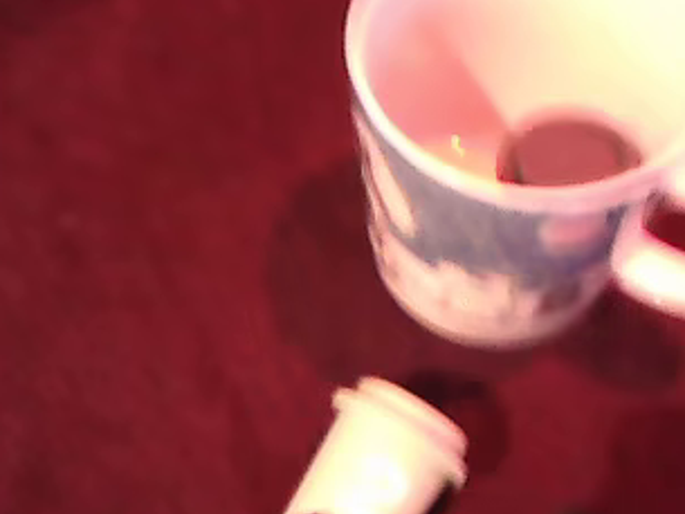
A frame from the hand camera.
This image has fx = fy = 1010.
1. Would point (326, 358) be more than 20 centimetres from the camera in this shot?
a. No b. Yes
b
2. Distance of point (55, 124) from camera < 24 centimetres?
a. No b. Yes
a
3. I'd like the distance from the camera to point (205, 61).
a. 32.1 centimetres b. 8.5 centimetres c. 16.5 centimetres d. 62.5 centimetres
a
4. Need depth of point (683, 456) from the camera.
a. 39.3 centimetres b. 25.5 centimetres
b
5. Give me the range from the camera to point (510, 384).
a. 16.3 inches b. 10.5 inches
b
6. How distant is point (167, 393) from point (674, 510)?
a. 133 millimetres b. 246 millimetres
a
